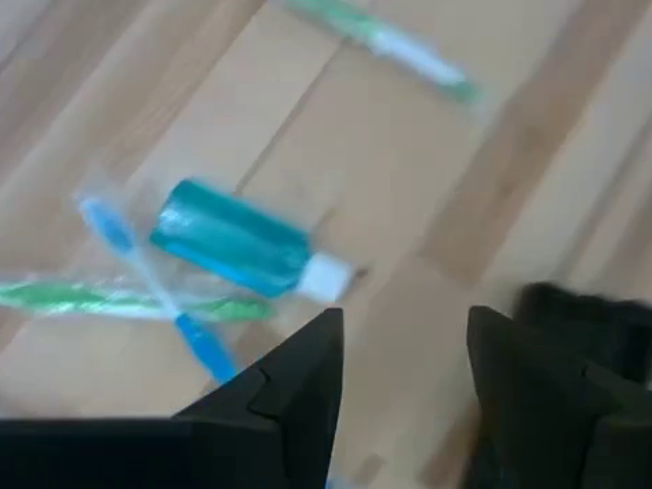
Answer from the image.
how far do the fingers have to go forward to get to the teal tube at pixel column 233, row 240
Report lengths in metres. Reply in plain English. The gripper's remaining advance to be level with the teal tube at pixel column 233, row 240 is 0.097 metres.
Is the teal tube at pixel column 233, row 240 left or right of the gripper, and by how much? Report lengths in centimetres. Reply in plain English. For the fingers to line up with the teal tube at pixel column 233, row 240, the hand should shift 7.4 centimetres left.
